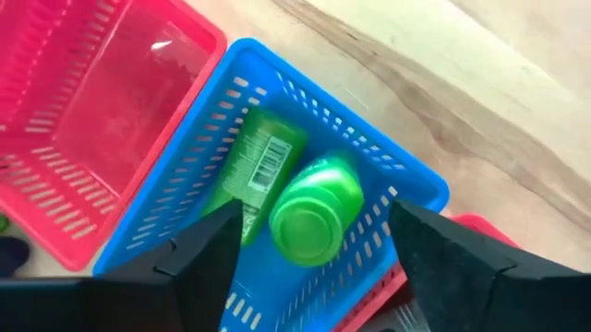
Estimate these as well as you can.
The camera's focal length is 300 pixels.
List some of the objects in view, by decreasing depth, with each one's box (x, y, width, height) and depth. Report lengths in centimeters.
red plastic basket: [0, 0, 226, 270], 20.9 cm
blue plastic basket: [94, 39, 355, 293], 20.5 cm
green bottle: [201, 107, 107, 138], 16.3 cm
red plastic basket: [334, 214, 183, 118], 13.0 cm

